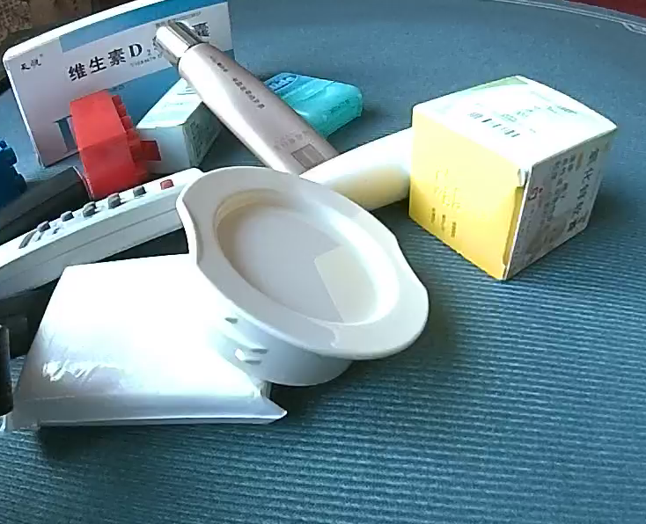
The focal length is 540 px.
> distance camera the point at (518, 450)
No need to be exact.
The estimated depth of the point at (518, 450) from the camera is 12 cm.
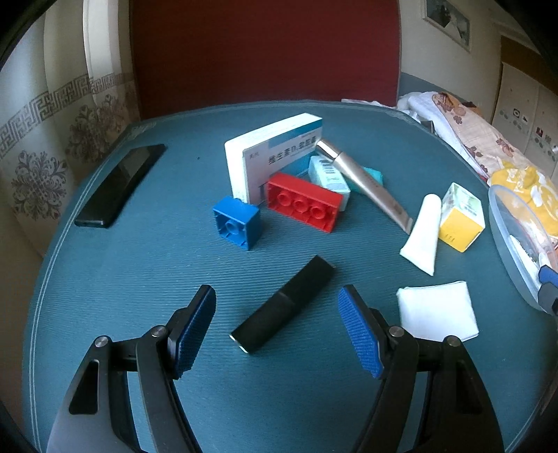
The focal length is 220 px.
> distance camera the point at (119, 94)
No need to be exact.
The estimated depth of the point at (119, 94) from the camera is 48 cm.
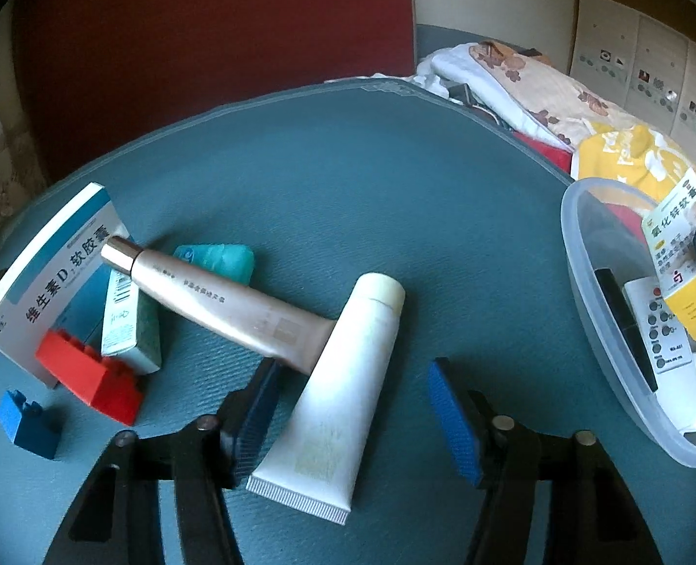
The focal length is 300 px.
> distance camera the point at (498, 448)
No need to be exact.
The estimated depth of the point at (498, 448) from the camera is 7 cm.
